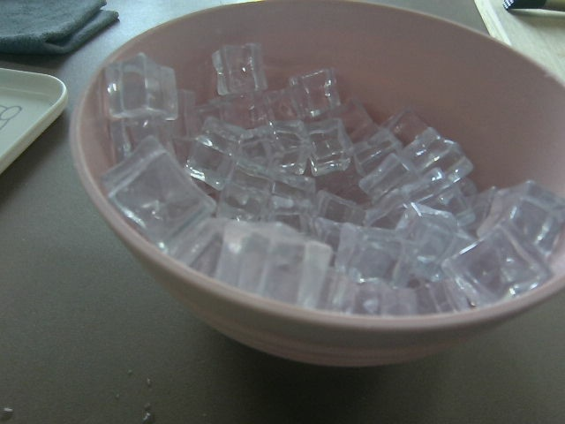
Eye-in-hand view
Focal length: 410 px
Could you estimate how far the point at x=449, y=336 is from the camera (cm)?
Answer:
11.0
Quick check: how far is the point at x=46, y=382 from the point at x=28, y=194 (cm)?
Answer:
12.4
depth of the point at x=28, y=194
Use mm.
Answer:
251
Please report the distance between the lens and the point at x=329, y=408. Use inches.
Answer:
6.9
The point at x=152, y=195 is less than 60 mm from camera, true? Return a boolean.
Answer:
False
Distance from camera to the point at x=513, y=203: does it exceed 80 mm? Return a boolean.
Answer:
True
